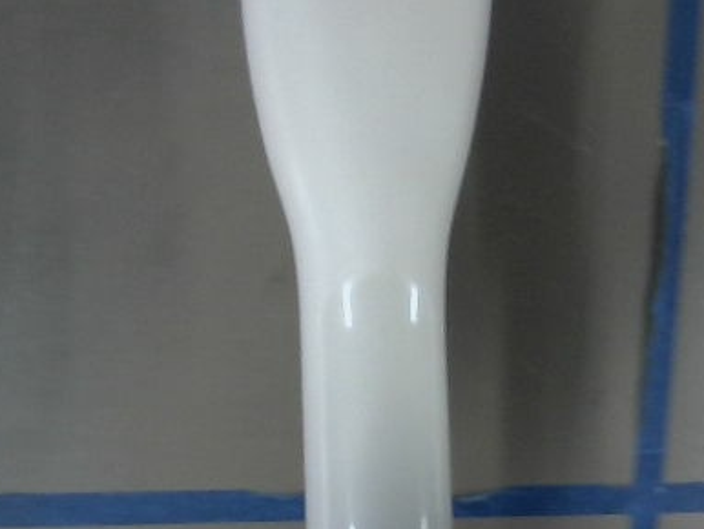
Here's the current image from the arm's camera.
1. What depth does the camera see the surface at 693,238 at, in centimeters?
approx. 24.9 cm
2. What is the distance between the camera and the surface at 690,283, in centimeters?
approx. 25.2 cm
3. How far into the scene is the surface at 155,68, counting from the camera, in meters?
approx. 0.223 m
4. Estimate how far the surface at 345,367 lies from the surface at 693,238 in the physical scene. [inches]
approx. 6.8 in
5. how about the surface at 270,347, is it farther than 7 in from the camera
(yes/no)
yes
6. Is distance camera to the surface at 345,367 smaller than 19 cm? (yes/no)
yes
